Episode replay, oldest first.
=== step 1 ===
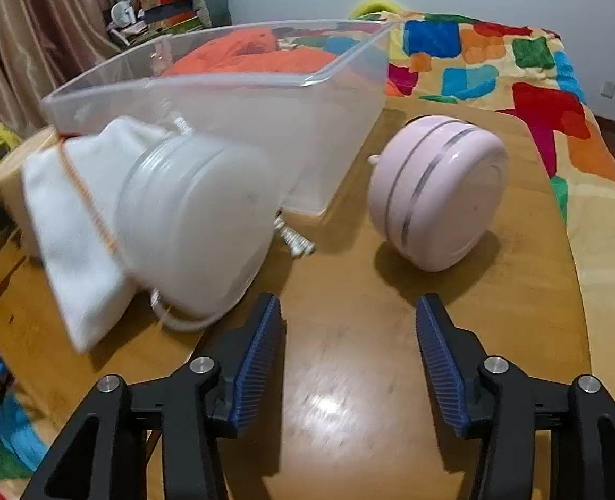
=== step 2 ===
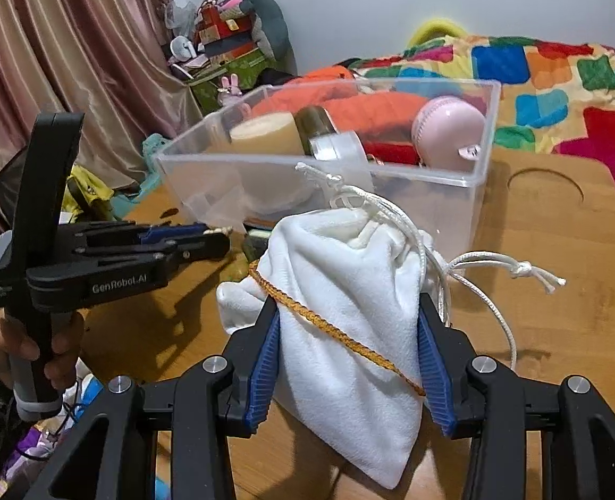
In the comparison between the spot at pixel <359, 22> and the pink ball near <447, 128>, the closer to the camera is the pink ball near <447, 128>.
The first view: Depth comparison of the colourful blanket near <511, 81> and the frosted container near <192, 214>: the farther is the colourful blanket.
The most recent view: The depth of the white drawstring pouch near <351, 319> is 104 mm.
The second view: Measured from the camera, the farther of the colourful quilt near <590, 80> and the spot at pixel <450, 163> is the colourful quilt near <590, 80>.
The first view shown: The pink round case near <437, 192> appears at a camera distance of 100 mm.
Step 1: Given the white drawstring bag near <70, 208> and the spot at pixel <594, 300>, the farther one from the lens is the spot at pixel <594, 300>.
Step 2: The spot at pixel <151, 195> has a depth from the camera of 395 mm.
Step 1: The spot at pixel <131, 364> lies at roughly 121 mm from the camera.
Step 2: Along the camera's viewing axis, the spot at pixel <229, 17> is 1452 mm out.
